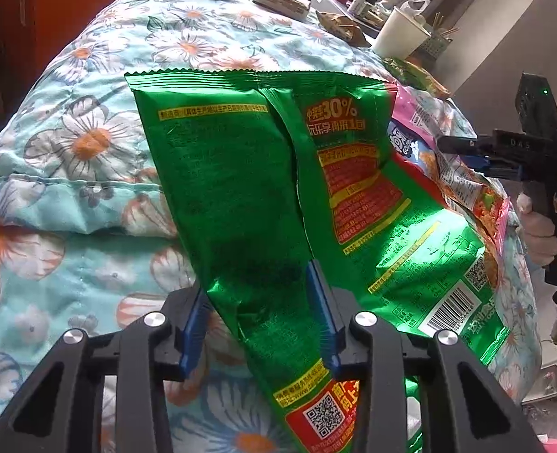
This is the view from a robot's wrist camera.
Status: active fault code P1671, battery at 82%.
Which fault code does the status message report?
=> The status message reports fault code P1671.
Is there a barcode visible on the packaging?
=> Yes, there is.
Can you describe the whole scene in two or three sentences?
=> A shiny green packet with Chinese text lies face down on a light blue cloth printed with large daisies. Dark gripper fingers reach in from the bottom edge, and another black gripper is visible at the right. More colourful packaging and a white container sit further back.
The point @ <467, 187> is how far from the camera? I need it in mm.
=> 252
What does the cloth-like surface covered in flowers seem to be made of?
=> It seems to be made of soft fabric.
